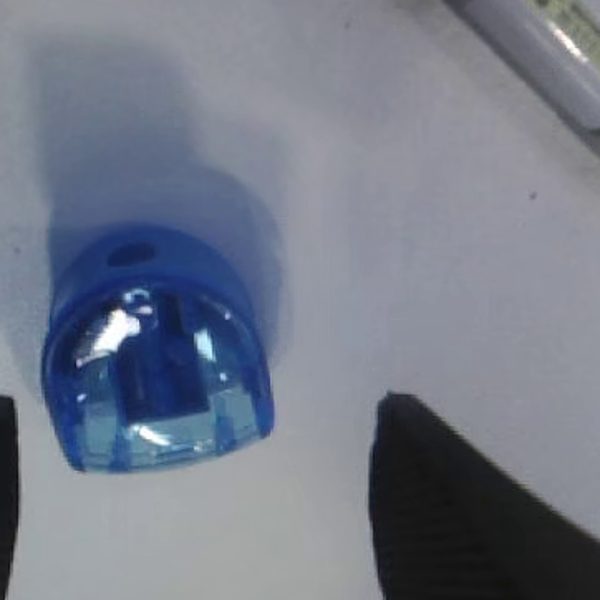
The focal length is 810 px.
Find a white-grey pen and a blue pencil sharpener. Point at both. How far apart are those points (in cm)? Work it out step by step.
White-grey pen: pixel (556, 29), depth ≈ 11.6 cm
Blue pencil sharpener: pixel (156, 368), depth ≈ 12.6 cm
Gap across the image ≈ 7.5 cm
Depth gap = 12.6 - 11.6 = 1.0 cm
Straight-line distance = √(gap across the image² + depth gap²) = √(7.5² + 1.0²) = 7.6 cm
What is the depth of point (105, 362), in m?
0.125
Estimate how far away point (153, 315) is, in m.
0.122
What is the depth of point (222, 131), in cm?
12.9
